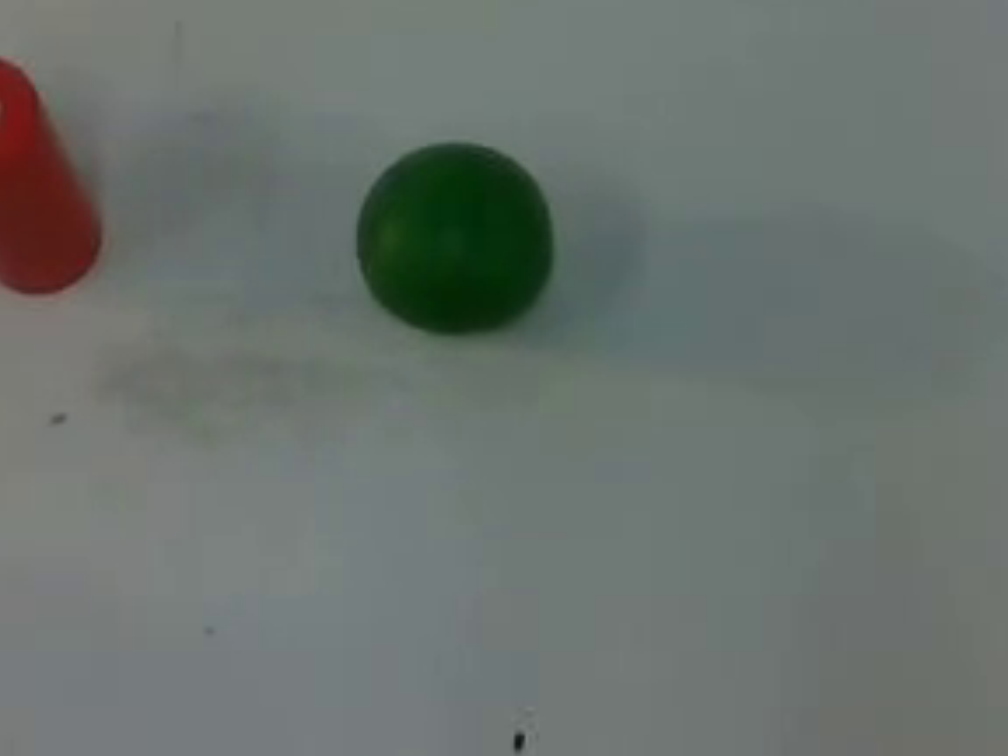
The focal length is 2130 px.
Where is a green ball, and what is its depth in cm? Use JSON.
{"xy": [456, 229], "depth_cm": 46.5}
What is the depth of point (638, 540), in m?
0.472
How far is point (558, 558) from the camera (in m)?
0.470
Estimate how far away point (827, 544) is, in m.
0.469
